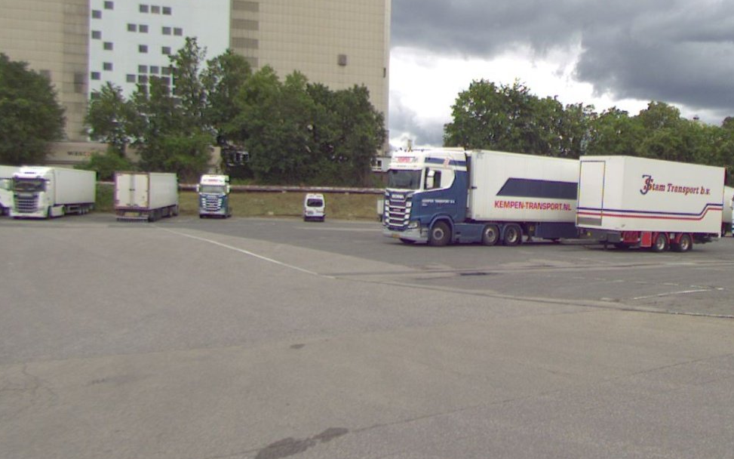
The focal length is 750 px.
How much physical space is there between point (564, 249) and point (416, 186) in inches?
249

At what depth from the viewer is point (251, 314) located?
9862 mm

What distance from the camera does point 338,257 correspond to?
22.0 metres

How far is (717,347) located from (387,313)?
13.6ft

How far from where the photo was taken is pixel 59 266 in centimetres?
1784

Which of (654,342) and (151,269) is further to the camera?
(151,269)

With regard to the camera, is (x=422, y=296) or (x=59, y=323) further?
(x=422, y=296)

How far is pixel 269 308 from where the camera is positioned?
10.5 meters

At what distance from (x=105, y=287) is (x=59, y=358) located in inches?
279

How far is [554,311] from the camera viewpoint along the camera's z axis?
33.4 feet

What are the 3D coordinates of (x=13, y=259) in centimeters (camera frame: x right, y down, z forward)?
(-831, 67, 1896)

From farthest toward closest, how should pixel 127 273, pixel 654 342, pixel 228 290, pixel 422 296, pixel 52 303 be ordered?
1. pixel 127 273
2. pixel 228 290
3. pixel 422 296
4. pixel 52 303
5. pixel 654 342

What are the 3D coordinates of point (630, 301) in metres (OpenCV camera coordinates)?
(4.23, 1.12, 11.65)

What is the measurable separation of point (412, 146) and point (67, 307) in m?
21.1

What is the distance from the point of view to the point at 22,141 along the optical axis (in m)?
83.4

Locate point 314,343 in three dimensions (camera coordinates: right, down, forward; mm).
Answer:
(-516, 1133, 7892)

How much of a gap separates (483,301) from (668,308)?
2817mm

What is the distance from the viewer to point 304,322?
30.3ft

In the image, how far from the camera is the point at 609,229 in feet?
103

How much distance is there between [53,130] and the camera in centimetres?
8351

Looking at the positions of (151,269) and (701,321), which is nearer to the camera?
(701,321)

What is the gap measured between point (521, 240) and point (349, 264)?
15078mm

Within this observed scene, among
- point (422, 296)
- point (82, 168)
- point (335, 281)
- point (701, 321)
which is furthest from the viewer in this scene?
point (82, 168)
